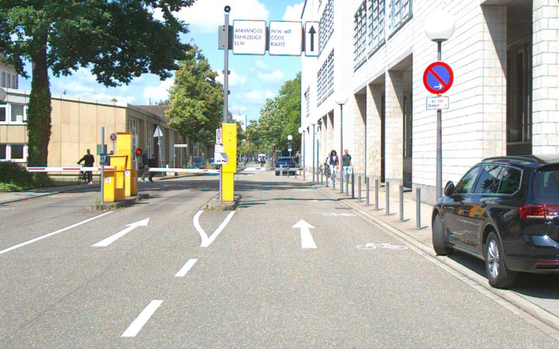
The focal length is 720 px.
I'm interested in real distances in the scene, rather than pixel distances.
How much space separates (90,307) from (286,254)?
4.47 metres

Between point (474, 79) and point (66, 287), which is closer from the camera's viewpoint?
point (66, 287)

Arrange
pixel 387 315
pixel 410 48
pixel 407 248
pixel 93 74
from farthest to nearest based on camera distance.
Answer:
pixel 93 74
pixel 410 48
pixel 407 248
pixel 387 315

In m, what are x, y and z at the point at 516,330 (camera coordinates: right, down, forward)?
(2.12, 1.33, 6.42)

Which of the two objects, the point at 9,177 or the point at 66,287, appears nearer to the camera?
the point at 66,287

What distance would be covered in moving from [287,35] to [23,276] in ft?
49.2

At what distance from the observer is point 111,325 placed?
21.3ft

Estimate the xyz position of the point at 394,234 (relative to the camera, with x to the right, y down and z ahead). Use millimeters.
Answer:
(2320, 1150, 14404)

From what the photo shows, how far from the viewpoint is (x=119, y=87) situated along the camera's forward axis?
38.0 metres

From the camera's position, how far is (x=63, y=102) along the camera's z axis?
49.6m

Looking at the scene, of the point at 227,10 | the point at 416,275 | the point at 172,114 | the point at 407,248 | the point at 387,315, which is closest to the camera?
the point at 387,315

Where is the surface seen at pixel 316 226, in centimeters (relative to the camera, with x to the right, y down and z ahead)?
(80, 108, 1557)

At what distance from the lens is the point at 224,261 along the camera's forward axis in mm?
10319

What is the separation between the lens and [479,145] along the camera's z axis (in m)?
16.7

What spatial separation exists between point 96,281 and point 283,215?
396 inches

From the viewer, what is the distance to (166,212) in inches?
735

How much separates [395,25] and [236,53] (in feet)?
25.3

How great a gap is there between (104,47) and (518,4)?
81.5 ft

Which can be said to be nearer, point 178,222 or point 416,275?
point 416,275

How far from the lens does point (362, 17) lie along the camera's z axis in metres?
36.4

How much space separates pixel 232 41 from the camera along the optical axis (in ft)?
74.1

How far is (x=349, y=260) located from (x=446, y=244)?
5.33 ft

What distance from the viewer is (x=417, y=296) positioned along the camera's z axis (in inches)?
311
